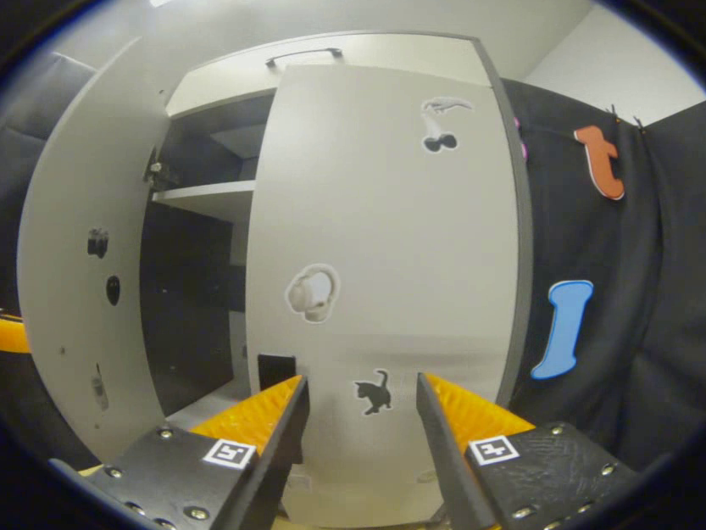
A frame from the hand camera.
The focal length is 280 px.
I'd like to know the distance between the surface at [264, 210] and the surface at [586, 226]. In cm, please. Answer: about 70.1 centimetres
The surface at [264, 210] farther than the surface at [292, 393] by in cm? Answer: about 12.4 centimetres
Is it the case that the surface at [586, 226] lies farther from the camera than the surface at [407, 314]? Yes or no? Answer: yes
is the surface at [495, 282] more distant from the lens than the surface at [592, 253]
Yes or no? Answer: no
Find the distance between the surface at [156, 257] and the camera. In cm, please. Answer: about 36.6 centimetres
How long would a straight line from the surface at [407, 314] to the surface at [592, 253] be in cm? Answer: about 60.4 centimetres
Please compute the straight-line distance between the surface at [292, 393] and the surface at [495, 282]. In cm, please. Answer: about 20.6 centimetres
